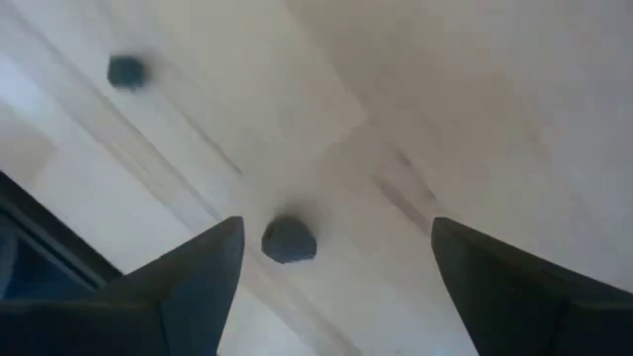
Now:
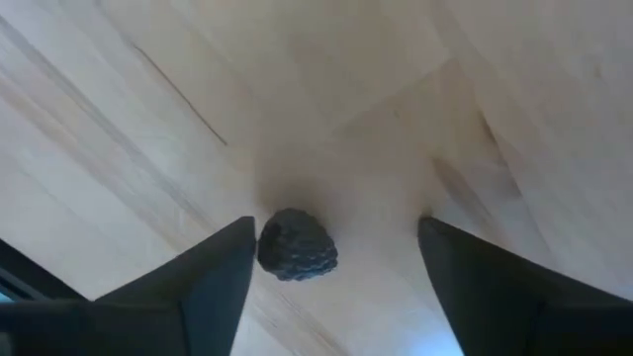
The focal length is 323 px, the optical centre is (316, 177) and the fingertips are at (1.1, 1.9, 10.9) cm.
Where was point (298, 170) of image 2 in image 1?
[290, 190]
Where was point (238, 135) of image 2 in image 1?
[252, 171]
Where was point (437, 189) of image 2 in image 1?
[380, 197]
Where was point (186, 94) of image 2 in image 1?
[220, 148]
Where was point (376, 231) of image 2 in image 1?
[345, 227]
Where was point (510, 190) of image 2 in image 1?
[428, 194]
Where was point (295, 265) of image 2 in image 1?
[285, 253]
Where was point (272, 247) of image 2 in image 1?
[270, 240]
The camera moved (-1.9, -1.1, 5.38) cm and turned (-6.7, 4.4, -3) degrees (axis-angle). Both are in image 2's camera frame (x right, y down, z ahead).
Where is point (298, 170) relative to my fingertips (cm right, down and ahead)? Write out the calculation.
Same point in image 1: (290, 190)
Lens distortion: small
With the camera's turn undone = (290, 190) rotated by (6.7, -4.4, 3) degrees = (265, 150)
Shift in x = 265 − 298 = -33 px
Pixels from centre = 265 − 316 = -51 px
Depth = (focal length × move right − pixels from centre × move ahead) ÷ shift = (323 × (-1.9) − (-51) × 5.38) ÷ (-33) = (-613.7 − (-274.38)) ÷ (-33) = -339.32 ÷ (-33) = 10.3 cm
Right of the camera = (x − centre x) × depth ÷ focal length = (298 − 316) × 10.3 ÷ 323 = -0.6 cm
Down from the camera = (y − centre y) × depth ÷ focal length = (170 − 177) × 10.3 ÷ 323 = -0.2 cm
Offset = (right, down, depth) − fingertips = (-0.6, -0.2, 10.3) − (1.1, 1.9, 10.9) = (-1.7, -2.1, -0.6) cm
Would the fingertips close on that exact spot? no
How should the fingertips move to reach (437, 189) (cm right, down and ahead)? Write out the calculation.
Same point in image 1: (380, 197)
Lens distortion: small
With the camera's turn undone = (380, 197) rotated by (6.7, -4.4, 3) degrees = (354, 162)
Shift in x = 354 − 437 = -83 px
Pixels from centre = 354 − 316 = 38 px
Depth = (focal length × move right − pixels from centre × move ahead) ÷ shift = (323 × (-1.9) − 38 × 5.38) ÷ (-83) = (-613.7 − 204.44) ÷ (-83) = -818.14 ÷ (-83) = 9.9 cm
Right of the camera = (x − centre x) × depth ÷ focal length = (437 − 316) × 9.9 ÷ 323 = 3.7 cm
Down from the camera = (y − centre y) × depth ÷ focal length = (189 − 177) × 9.9 ÷ 323 = 0.4 cm
Offset = (right, down, depth) − fingertips = (3.7, 0.4, 9.9) − (1.1, 1.9, 10.9) = (2.6, -1.5, -1.0) cm
Would the fingertips close on that exact spot? maybe
